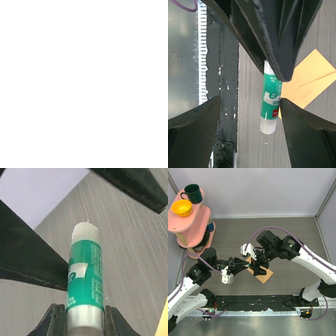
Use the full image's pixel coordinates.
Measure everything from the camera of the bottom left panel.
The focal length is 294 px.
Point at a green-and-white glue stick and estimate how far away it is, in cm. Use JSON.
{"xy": [86, 283], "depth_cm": 14.9}
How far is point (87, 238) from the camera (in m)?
0.174
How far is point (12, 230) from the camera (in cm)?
16.7
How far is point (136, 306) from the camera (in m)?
0.500
